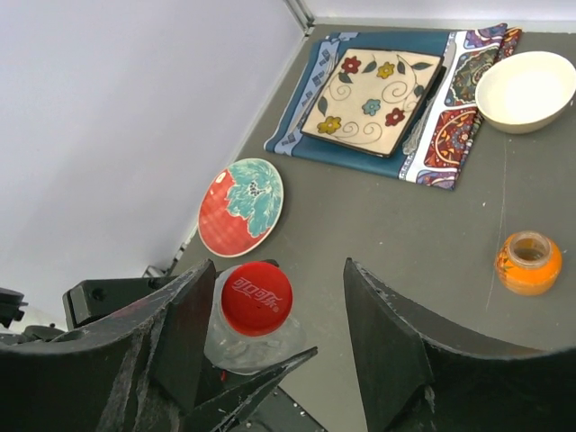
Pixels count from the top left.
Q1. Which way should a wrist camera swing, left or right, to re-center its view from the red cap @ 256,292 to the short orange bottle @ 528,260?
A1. Right

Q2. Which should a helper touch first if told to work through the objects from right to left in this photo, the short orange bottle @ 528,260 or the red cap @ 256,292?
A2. The short orange bottle

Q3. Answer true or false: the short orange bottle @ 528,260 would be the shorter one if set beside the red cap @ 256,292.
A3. False

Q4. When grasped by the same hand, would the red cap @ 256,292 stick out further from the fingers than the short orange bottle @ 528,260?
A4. No

